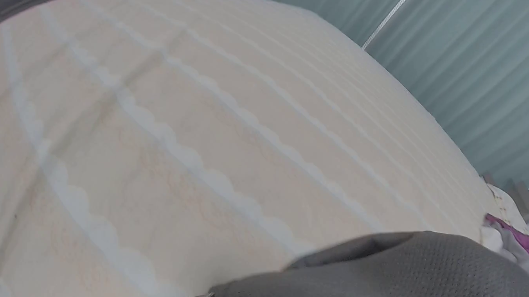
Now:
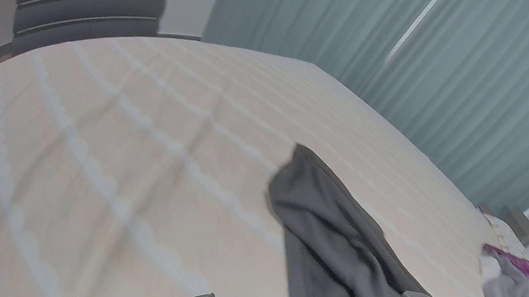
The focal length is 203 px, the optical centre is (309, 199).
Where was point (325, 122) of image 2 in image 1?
[314, 62]
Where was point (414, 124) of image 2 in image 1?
[421, 82]
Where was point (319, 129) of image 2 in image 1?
[304, 67]
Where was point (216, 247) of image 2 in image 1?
[130, 188]
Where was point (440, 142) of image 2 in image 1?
[448, 104]
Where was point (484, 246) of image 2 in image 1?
[486, 216]
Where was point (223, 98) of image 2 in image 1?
[186, 32]
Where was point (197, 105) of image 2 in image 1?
[152, 39]
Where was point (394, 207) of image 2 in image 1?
[387, 159]
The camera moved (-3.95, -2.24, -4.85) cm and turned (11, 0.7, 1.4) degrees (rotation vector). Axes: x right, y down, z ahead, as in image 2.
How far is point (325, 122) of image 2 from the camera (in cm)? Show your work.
Match in image 1: (314, 62)
Lens distortion: too large to triangulate
Depth by eye ≈ 45.6 cm
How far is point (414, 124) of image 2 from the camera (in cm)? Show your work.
Match in image 1: (421, 82)
Lens distortion: too large to triangulate
Depth by eye ≈ 130.2 cm
